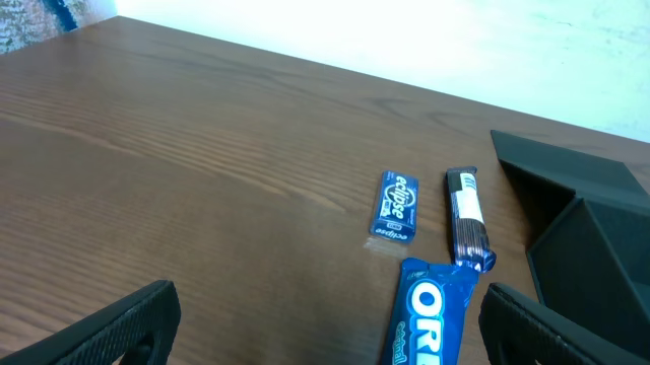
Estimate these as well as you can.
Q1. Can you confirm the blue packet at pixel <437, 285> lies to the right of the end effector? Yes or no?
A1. yes

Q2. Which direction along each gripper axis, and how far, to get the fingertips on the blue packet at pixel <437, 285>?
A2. right by 78 millimeters, down by 96 millimeters and forward by 108 millimeters

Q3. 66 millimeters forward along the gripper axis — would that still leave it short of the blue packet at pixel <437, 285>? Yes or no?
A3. yes

